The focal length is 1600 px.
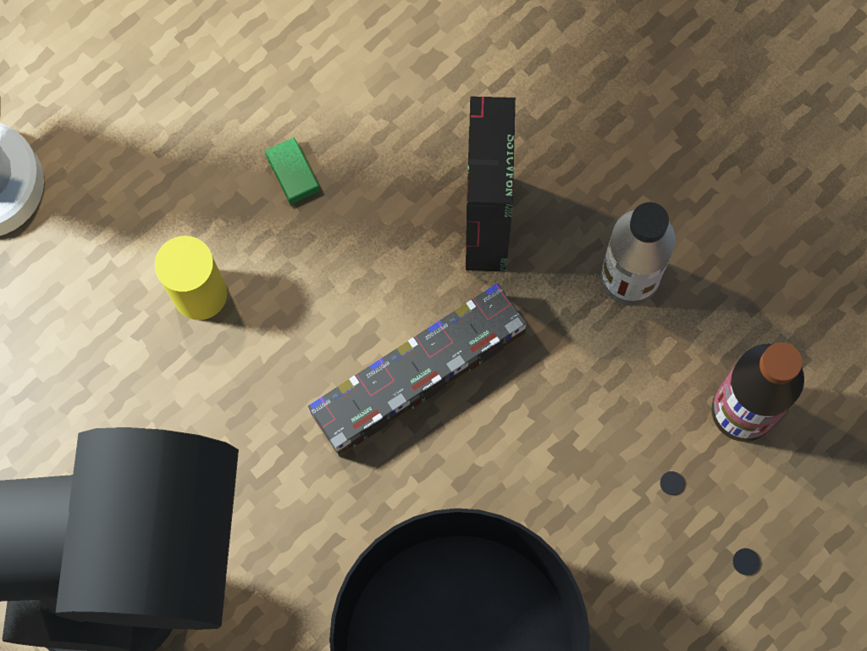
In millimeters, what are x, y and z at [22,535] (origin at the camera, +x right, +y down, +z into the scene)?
(-242, 123, 940)

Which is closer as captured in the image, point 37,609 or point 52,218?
point 37,609

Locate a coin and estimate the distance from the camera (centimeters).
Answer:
(671, 482), 137.1 centimeters

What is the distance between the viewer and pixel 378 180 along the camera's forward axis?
4.759 feet

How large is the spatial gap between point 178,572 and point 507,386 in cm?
54.3

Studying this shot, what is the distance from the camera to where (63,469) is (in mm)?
1384

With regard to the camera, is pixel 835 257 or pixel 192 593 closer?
pixel 192 593

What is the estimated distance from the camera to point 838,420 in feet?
4.545

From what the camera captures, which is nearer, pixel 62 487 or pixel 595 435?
pixel 62 487

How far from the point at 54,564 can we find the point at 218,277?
0.477 meters

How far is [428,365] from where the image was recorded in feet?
4.472

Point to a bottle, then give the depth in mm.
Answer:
[637,254], 1301 mm

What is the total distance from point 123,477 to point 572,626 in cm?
52.3

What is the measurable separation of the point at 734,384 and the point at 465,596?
28.8cm

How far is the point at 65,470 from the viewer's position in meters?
1.383

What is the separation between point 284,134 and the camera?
1464 mm

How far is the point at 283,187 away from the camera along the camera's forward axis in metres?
1.435

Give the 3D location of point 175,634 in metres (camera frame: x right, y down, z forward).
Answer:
(-0.217, 0.259, 1.344)

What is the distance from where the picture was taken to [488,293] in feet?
4.526
